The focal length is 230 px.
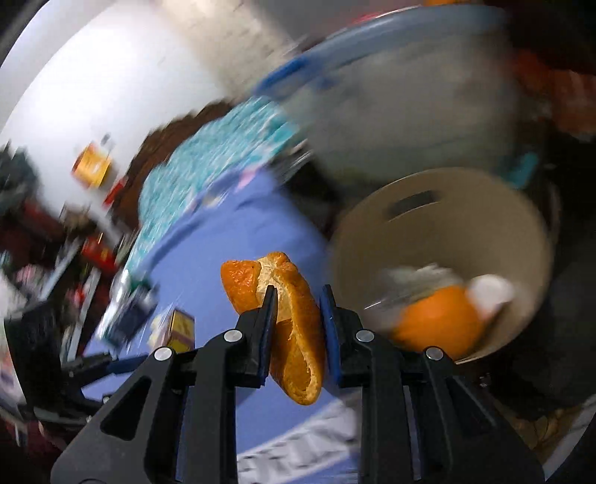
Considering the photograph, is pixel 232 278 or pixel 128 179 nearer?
pixel 232 278

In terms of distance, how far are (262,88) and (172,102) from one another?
224.5 cm

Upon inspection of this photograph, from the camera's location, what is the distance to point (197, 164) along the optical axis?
1.511m

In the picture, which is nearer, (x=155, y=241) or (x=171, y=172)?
(x=155, y=241)

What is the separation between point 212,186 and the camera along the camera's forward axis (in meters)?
0.553

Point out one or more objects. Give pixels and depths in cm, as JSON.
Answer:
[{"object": "bin", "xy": [447, 223], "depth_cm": 24.4}]

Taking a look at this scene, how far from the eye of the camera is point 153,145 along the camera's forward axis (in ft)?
5.929

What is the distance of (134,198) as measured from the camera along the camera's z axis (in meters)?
1.831

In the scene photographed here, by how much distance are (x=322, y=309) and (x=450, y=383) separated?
0.067 meters

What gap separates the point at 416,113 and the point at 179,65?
2.594m

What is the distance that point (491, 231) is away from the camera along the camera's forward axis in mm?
183

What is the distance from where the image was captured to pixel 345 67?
0.193 meters

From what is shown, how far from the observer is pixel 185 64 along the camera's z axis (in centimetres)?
165.3

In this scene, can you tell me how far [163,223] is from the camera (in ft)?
3.231

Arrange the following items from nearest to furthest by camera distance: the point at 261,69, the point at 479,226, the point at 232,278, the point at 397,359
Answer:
the point at 397,359 < the point at 232,278 < the point at 479,226 < the point at 261,69

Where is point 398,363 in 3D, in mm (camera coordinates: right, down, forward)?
(32, 39, 60)

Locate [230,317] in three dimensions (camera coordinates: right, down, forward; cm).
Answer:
(-7.3, 8.3, 23.1)

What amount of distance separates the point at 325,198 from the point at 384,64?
45.9 cm
